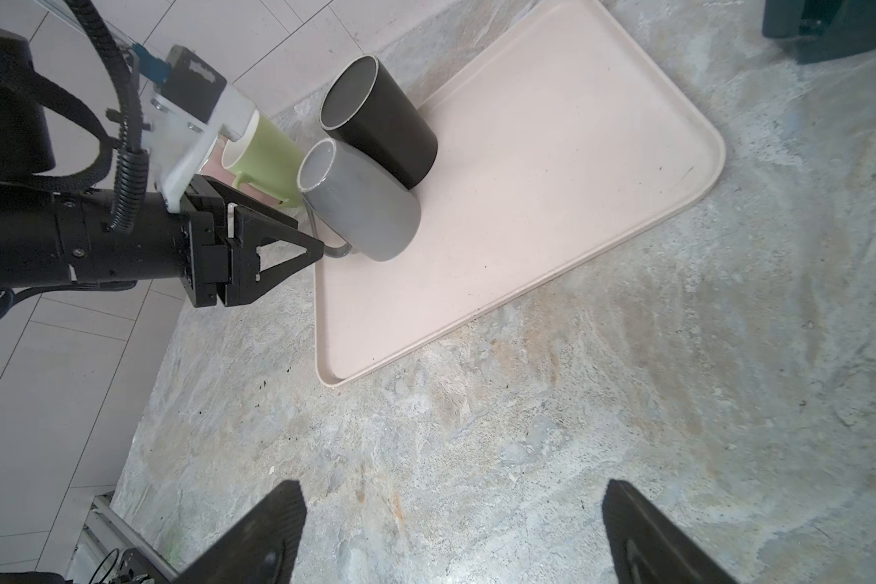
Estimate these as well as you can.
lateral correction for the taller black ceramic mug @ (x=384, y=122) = left
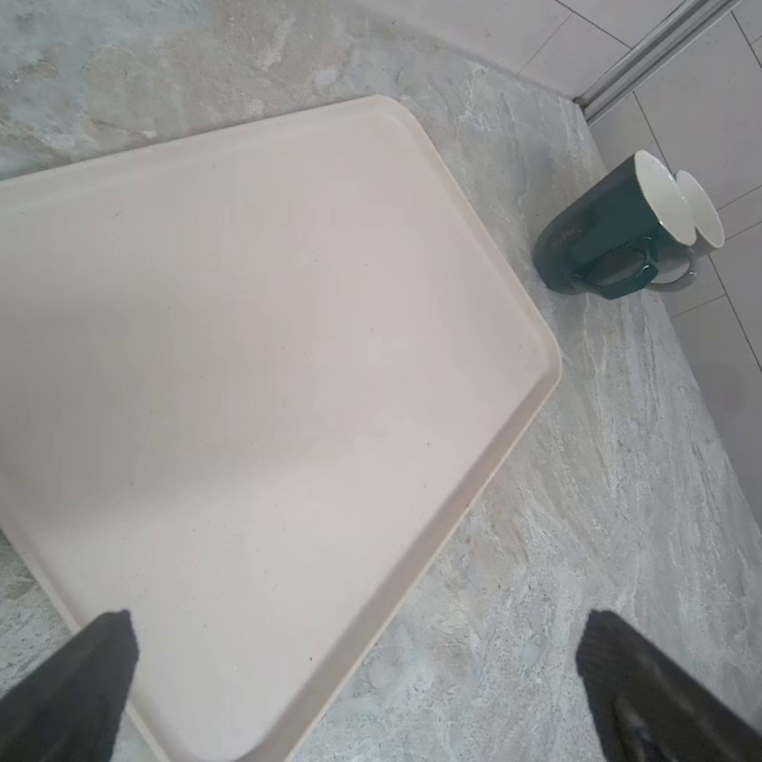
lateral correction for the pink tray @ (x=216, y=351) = left
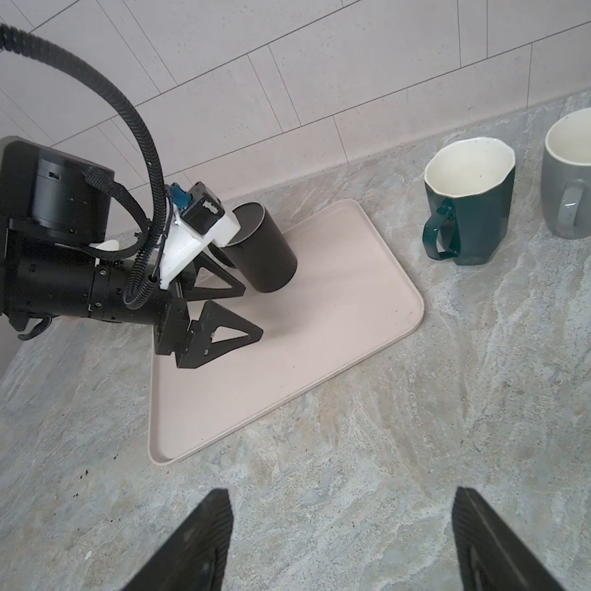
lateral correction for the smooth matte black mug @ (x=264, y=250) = left
